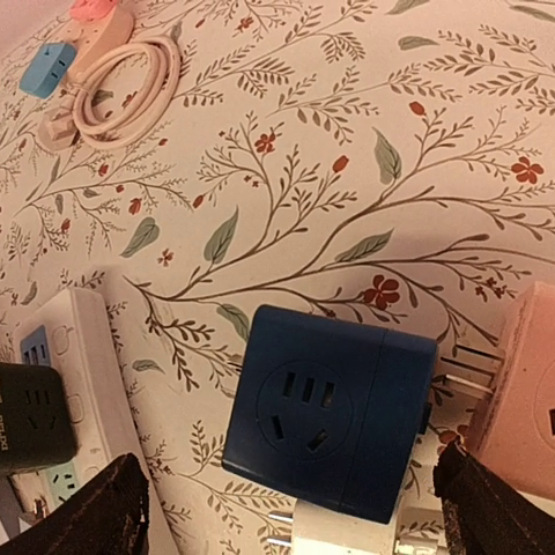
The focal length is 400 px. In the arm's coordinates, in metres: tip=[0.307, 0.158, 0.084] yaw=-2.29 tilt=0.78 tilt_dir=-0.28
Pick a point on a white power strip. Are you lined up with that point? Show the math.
White power strip: at (73, 328)
Going straight down, the gripper lands at: (312, 463)
Offset right in the picture ≈ -0.150 m
Offset up in the picture ≈ 0.050 m
Picture right, in the arm's axes = (cos(yaw), sin(yaw)) = (cos(-2.29), sin(-2.29)) = (-0.659, -0.752)
Picture up, in the arm's axes = (-sin(yaw), cos(yaw)) = (0.752, -0.659)
Move = offset right * picture right + offset up * picture up = -0.150 * (-0.659, -0.752) + 0.050 * (0.752, -0.659) = (0.136, 0.080) m
Target = tip + move = (0.307, 0.158) + (0.136, 0.080) = (0.443, 0.238) m
Length of the move = sqrt(0.136^2 + 0.080^2) = 0.158 m
Lined up (within 0.02 m)? 0.158 >= 0.02, so no
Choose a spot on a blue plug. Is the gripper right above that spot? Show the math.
Blue plug: at (47, 68)
Going straight down, the gripper lands at: (312, 463)
Offset right in the picture ≈ -0.233 m
Offset up in the picture ≈ 0.274 m
Picture right, in the arm's axes = (cos(yaw), sin(yaw)) = (cos(-2.29), sin(-2.29)) = (-0.659, -0.752)
Picture up, in the arm's axes = (-sin(yaw), cos(yaw)) = (0.752, -0.659)
Move = offset right * picture right + offset up * picture up = -0.233 * (-0.659, -0.752) + 0.274 * (0.752, -0.659) = (0.360, -0.005) m
Target = tip + move = (0.307, 0.158) + (0.360, -0.005) = (0.667, 0.153) m
Length of the move = sqrt(0.360^2 + (-0.005)^2) = 0.360 m
Lined up (within 0.02 m)? 0.360 >= 0.02, so no
